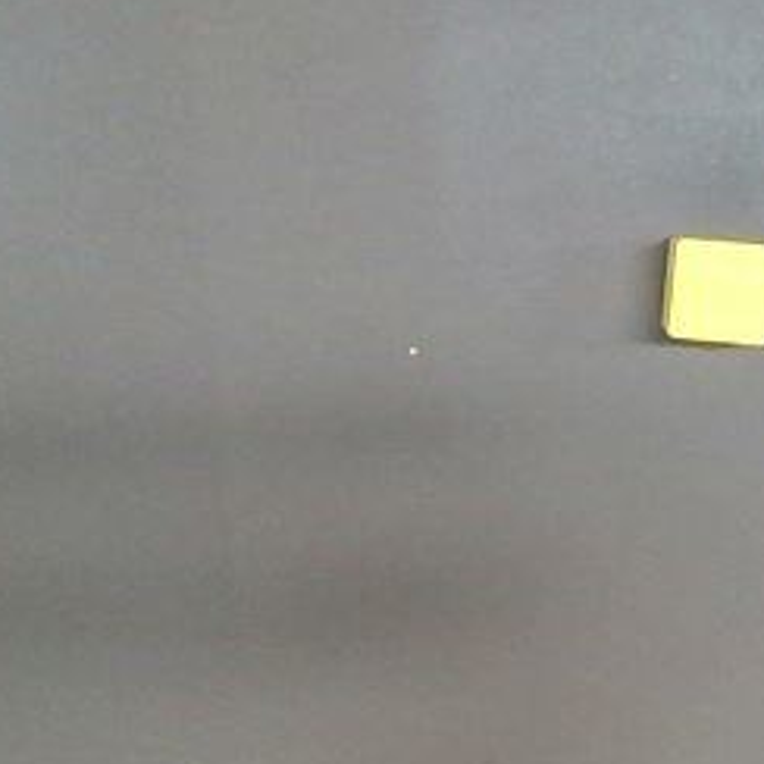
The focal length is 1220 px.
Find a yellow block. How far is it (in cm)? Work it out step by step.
Position in the image: (718, 280)
Opposite edges: (716, 343), (724, 244)
Apparent size = √((724 - 716)² + (343 - 244)²) = 99 px
True size ≈ 4.9 cm
Distance from the camera = focal length × true size / apparent size = 1220 × 4.9 / 99 = 60.4 cm
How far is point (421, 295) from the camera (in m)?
0.645
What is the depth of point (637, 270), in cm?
64.0
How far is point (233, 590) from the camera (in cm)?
67.8
